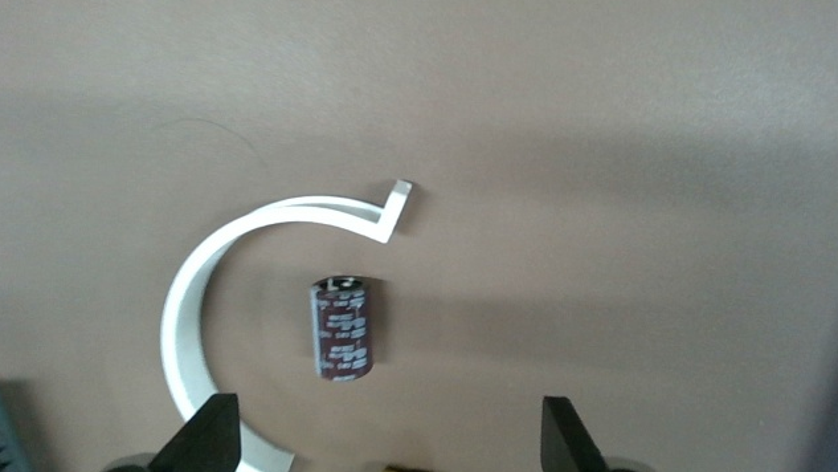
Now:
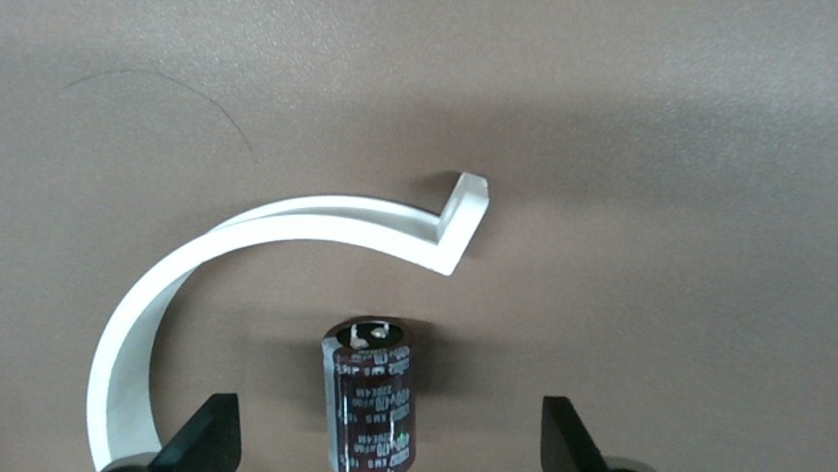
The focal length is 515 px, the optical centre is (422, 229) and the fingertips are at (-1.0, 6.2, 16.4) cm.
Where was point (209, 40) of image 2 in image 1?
[241, 100]
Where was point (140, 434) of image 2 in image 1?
[194, 355]
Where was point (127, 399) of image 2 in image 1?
[186, 332]
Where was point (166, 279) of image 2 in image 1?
[210, 251]
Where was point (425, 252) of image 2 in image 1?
[371, 229]
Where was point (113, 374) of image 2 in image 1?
[177, 314]
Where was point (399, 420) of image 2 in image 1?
[358, 337]
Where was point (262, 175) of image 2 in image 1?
[272, 183]
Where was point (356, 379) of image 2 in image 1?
[329, 309]
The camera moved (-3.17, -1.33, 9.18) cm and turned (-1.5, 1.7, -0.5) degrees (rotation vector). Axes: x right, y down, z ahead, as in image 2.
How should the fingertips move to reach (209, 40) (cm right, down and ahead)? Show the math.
Same point in image 1: (241, 100)
Lens distortion: small
Corrected for the turn = (241, 100) rotated by (1.5, -1.7, 0.5) degrees = (224, 82)
Shift in y = 82 − 40 = 42 px
Pixels from centre = 82 − 229 = -147 px
Depth = (focal length × move down − pixels from centre × move ahead) ÷ shift = (515 × (-1.33) − (-147) × 9.18) ÷ 42 = (-684.95 − (-1349.46)) ÷ 42 = 664.51 ÷ 42 = 15.8 cm
Right of the camera = (x − centre x) × depth ÷ focal length = (209 − 422) × 15.8 ÷ 515 = -6.5 cm
Down from the camera = (y − centre y) × depth ÷ focal length = (40 − 229) × 15.8 ÷ 515 = -5.8 cm
From the fingertips = (right, down, depth) − fingertips = (-6.5, -5.8, 15.8) − (-1.0, 6.2, 16.4) = (-5.5, -12.0, -0.6) cm
Would the fingertips close on that exact spot? no
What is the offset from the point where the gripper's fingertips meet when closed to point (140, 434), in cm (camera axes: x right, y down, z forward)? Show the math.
Same point in image 1: (194, 355)
Lens distortion: small
Corrected for the turn = (194, 355) rotated by (1.5, -1.7, 0.5) degrees = (176, 340)
Shift in y = 340 − 434 = -94 px
Pixels from centre = 340 − 229 = 111 px
Depth = (focal length × move down − pixels from centre × move ahead) ÷ shift = (515 × (-1.33) − 111 × 9.18) ÷ (-94) = (-684.95 − 1018.98) ÷ (-94) = -1703.93 ÷ (-94) = 18.1 cm
Right of the camera = (x − centre x) × depth ÷ focal length = (140 − 422) × 18.1 ÷ 515 = -9.9 cm
Down from the camera = (y − centre y) × depth ÷ focal length = (434 − 229) × 18.1 ÷ 515 = 7.2 cm
From the fingertips = (right, down, depth) − fingertips = (-9.9, 7.2, 18.1) − (-1.0, 6.2, 16.4) = (-8.9, 1.0, 1.7) cm
Would the fingertips close on that exact spot? no
